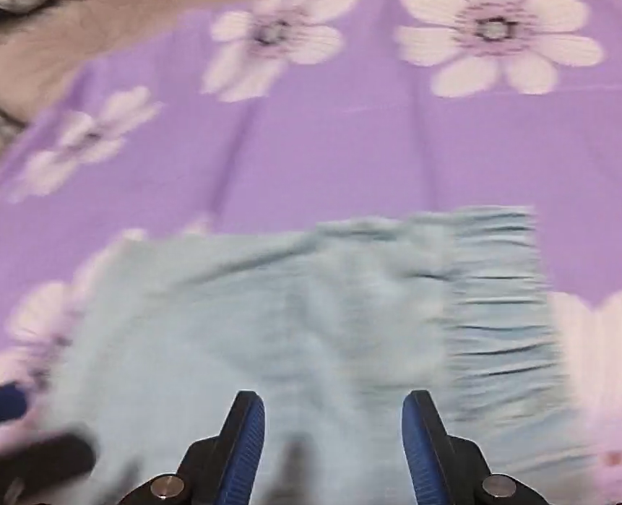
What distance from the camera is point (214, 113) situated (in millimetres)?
507

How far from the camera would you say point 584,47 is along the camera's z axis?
375 mm

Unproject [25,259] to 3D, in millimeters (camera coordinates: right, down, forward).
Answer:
(-289, 1, 384)

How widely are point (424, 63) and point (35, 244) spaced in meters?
0.441

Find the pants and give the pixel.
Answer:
[311,315]

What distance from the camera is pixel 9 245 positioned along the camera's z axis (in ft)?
1.401

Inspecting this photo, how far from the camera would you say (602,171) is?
253 millimetres

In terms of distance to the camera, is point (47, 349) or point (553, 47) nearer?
point (47, 349)

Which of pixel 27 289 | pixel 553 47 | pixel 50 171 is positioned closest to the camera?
pixel 27 289

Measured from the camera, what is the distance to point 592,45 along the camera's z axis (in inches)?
14.62

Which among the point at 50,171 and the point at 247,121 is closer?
the point at 247,121

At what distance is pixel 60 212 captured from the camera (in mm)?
442

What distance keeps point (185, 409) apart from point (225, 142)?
30.0cm

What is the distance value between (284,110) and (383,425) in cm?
35.4

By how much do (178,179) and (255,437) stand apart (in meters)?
0.333

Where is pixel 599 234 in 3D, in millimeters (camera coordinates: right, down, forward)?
(162, -13, 213)

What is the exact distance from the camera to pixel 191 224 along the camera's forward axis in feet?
1.077

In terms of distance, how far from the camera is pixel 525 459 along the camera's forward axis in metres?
0.134
